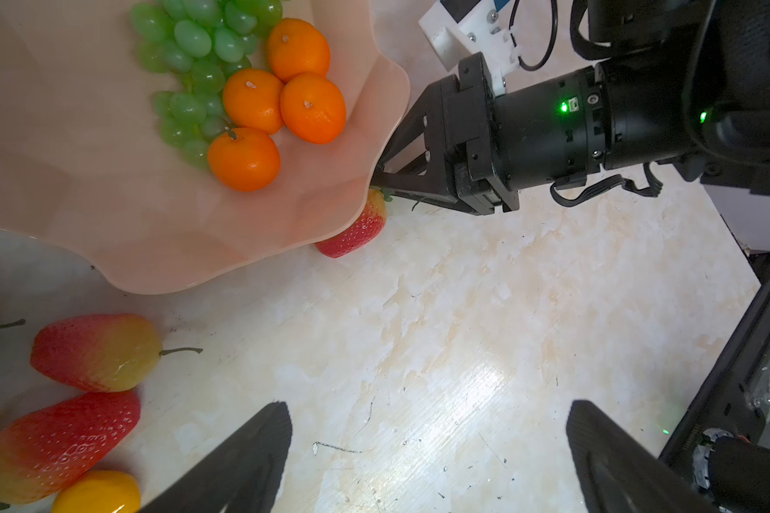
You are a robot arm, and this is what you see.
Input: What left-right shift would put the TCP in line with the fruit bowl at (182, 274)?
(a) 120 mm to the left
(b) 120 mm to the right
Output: (a) 120 mm to the left
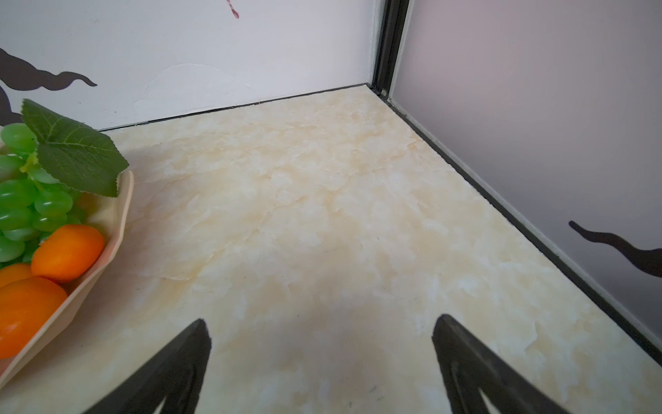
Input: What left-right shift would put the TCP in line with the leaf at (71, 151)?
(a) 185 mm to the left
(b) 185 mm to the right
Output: (a) 185 mm to the left
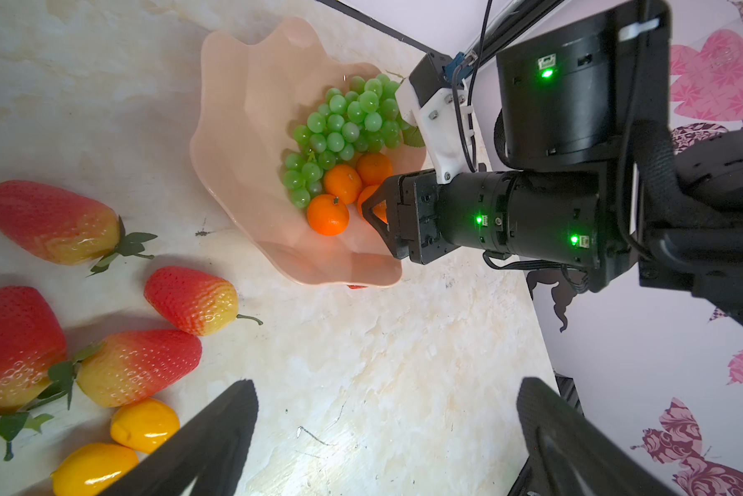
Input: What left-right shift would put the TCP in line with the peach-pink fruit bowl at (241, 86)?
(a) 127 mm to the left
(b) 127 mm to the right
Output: (a) 127 mm to the left
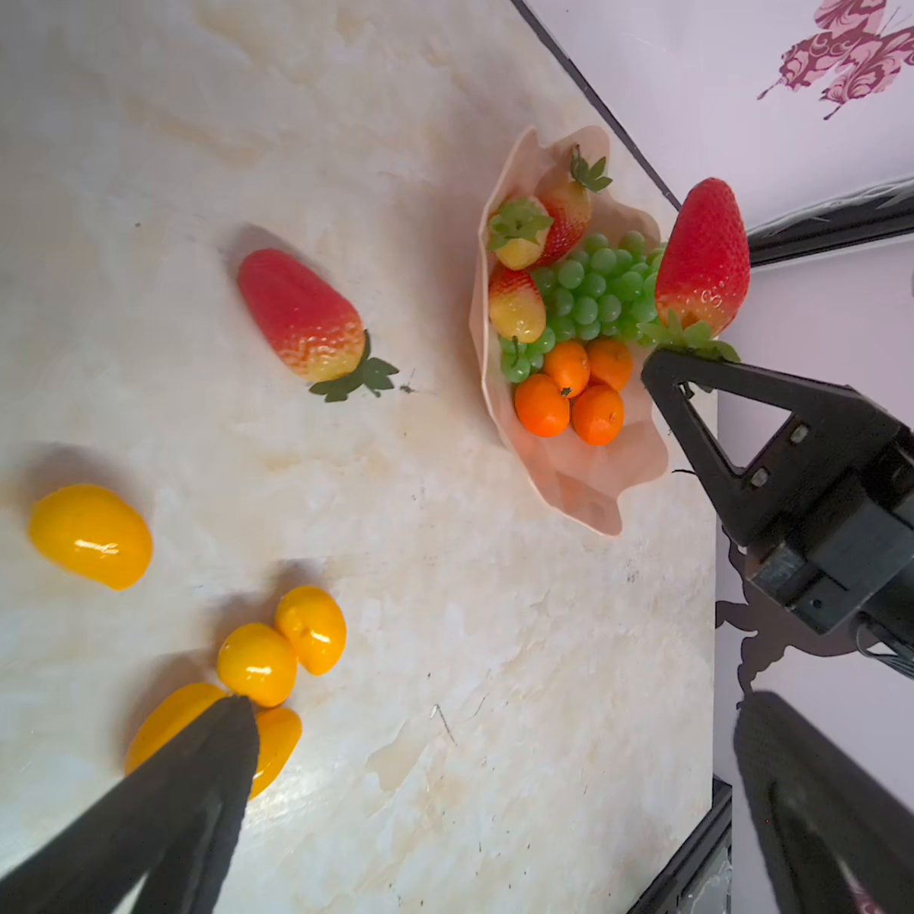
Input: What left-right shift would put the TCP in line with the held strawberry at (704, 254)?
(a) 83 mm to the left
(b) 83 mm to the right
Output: (b) 83 mm to the right
